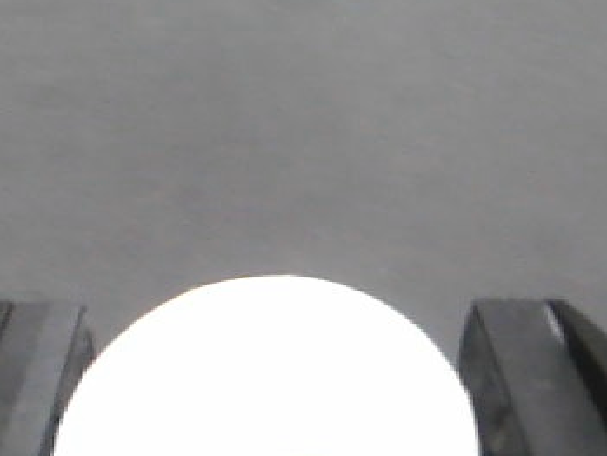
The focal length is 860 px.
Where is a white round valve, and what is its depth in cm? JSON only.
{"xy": [261, 427], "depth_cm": 12.2}
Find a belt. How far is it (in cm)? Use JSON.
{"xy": [240, 53], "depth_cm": 71.1}
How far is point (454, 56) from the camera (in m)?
0.73
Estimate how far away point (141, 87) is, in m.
0.66
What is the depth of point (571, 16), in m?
0.80
